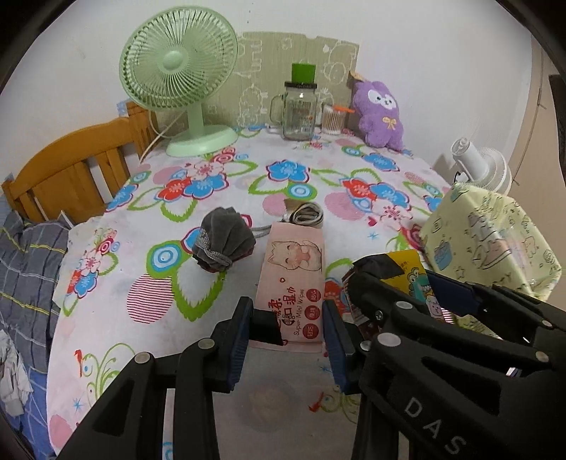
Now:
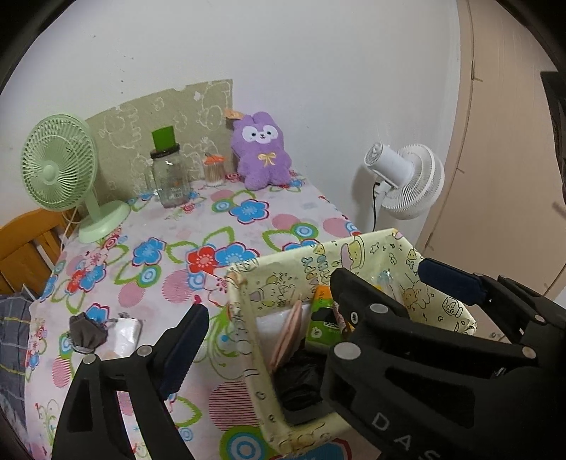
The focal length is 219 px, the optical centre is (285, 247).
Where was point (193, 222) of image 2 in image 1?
[330, 157]
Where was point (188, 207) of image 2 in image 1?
[315, 144]
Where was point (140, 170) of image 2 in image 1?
[250, 101]
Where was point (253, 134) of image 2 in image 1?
[378, 98]
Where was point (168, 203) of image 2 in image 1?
[291, 136]
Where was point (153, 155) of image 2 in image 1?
[290, 84]
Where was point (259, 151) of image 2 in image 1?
[384, 114]
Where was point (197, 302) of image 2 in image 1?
[372, 222]
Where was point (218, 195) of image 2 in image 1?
[342, 142]
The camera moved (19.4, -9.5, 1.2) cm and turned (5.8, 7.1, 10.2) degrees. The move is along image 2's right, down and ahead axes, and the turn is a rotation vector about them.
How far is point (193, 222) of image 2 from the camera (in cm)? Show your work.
Same point in image 1: (330, 157)
Lens distortion: too large to triangulate
Depth by eye ≈ 41.2 cm
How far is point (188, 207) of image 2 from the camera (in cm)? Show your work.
Same point in image 1: (315, 144)
Lens distortion: too large to triangulate
Depth by eye ≈ 45.7 cm
